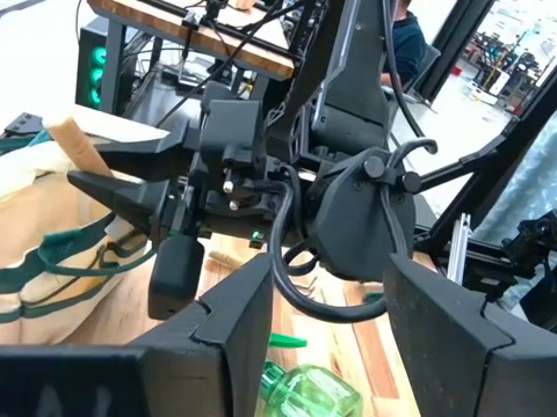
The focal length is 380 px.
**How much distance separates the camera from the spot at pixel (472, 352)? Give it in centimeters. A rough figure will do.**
about 6 centimeters

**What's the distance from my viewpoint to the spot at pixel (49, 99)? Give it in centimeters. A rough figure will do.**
about 230 centimeters

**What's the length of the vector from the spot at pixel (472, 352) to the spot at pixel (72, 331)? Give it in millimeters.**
about 378 millimeters

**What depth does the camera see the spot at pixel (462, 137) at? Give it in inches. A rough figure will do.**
about 172 inches

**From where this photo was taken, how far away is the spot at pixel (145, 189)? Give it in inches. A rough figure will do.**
about 10 inches

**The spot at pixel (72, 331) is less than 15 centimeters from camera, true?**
no

